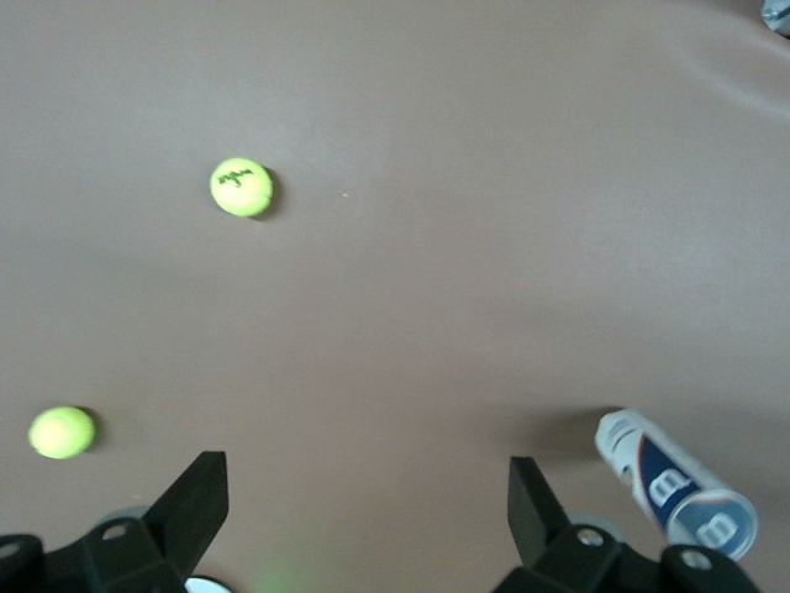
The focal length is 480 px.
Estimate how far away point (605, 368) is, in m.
0.62
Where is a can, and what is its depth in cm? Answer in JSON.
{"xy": [679, 493], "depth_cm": 44.8}
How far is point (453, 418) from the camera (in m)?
0.65
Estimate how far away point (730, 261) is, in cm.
59.7
